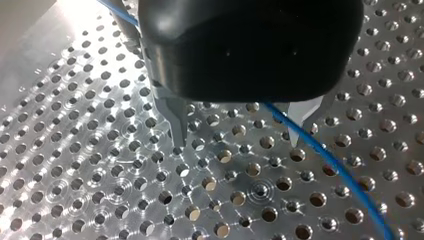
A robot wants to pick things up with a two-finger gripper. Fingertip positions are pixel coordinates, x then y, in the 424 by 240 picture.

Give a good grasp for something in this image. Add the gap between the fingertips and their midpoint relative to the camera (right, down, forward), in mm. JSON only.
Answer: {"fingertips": [[286, 150], [405, 213]], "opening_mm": 67, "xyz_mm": [69, 28, 167]}

